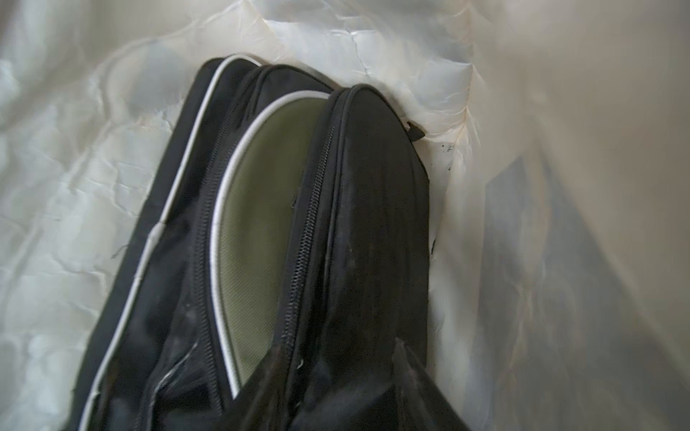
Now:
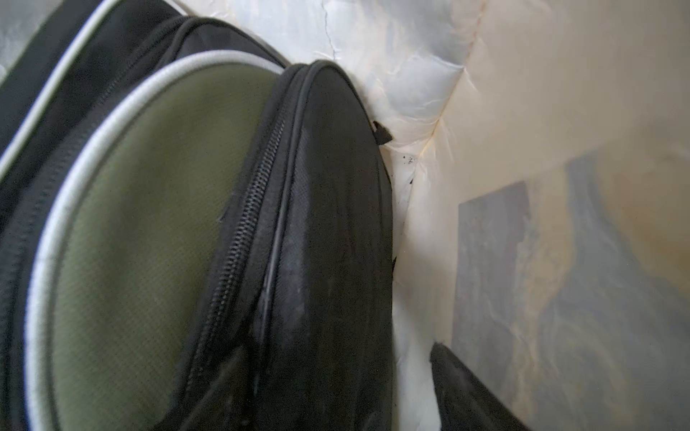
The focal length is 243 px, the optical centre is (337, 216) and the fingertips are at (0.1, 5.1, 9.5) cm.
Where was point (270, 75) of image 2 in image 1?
[320, 101]
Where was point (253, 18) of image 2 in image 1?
[304, 54]
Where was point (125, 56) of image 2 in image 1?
[229, 104]
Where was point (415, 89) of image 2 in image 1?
[436, 86]
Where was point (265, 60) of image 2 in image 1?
[317, 91]
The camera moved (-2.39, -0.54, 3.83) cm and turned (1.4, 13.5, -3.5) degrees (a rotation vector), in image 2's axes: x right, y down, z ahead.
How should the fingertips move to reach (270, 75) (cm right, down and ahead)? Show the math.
Match in image 1: (320, 101)
Lens distortion: small
Without the rotation = (320, 101) rotated by (-1.4, -13.5, 3.5) degrees = (268, 101)
Shift in y = 101 - 75 = 26 px
Pixels from centre = 101 - 216 = -115 px
Depth = (focal length * move down - pixels from centre * move ahead) / shift = (243 * (-0.54) - (-115) * 3.83) / 26 = (-131.22 - (-440.45)) / 26 = 309.23 / 26 = 11.9 cm
Right of the camera ≈ -3.3 cm
Down from the camera ≈ -6.5 cm
Offset = (right, down, depth) - fingertips = (-3.3, -6.5, 11.9) - (0.1, 5.1, 9.5) = (-3.4, -11.6, 2.4) cm
Between the fingers? no
